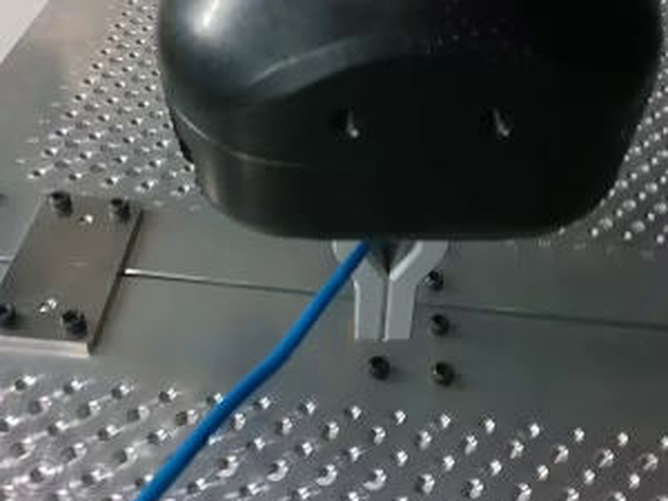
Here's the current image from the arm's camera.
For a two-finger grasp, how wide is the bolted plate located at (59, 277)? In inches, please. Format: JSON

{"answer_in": 2.1}

